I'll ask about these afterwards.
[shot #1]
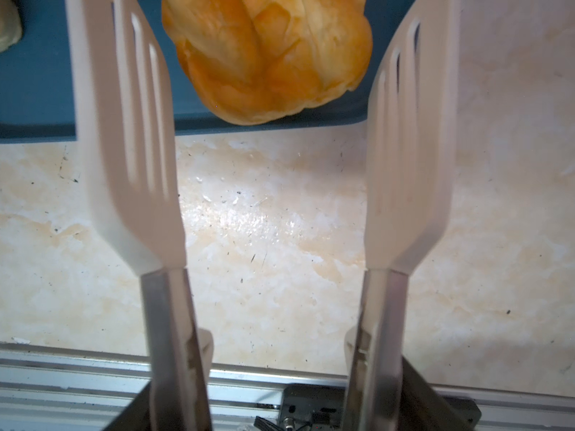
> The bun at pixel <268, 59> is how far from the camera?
9.7 centimetres.
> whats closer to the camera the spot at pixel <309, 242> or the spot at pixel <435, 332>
The spot at pixel <309, 242>.
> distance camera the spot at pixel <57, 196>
16.2 centimetres.
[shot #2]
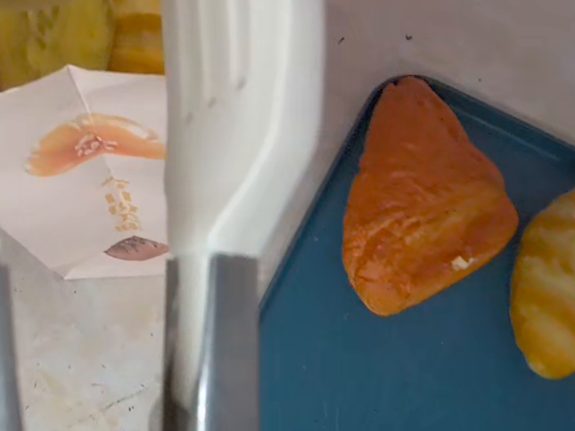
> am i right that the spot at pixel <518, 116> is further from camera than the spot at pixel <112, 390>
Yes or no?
Yes.
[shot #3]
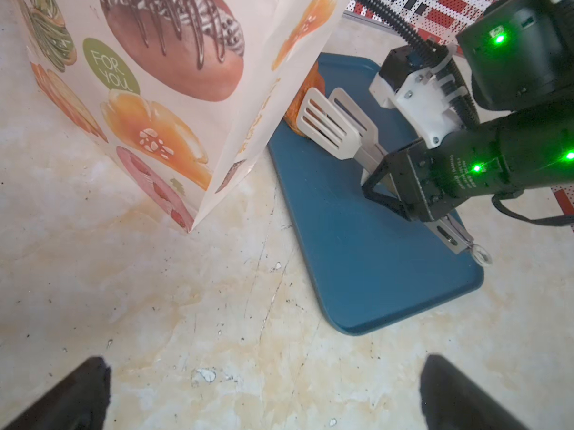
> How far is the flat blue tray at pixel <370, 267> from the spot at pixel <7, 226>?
36.2 centimetres.
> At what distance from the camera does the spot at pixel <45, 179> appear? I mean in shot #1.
15.7 centimetres.
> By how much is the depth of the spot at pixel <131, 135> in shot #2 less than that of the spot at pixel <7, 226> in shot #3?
6.1 centimetres.
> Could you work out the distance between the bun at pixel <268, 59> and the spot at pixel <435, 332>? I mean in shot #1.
24.2 centimetres.
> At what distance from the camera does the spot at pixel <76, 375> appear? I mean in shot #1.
22.4 centimetres.
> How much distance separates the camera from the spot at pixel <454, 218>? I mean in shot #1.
17.9 centimetres.
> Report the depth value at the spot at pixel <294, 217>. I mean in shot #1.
17.4 centimetres.
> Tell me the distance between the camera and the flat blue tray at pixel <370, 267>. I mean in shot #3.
39.4 centimetres.
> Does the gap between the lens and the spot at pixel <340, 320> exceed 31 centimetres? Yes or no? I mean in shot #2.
Yes.
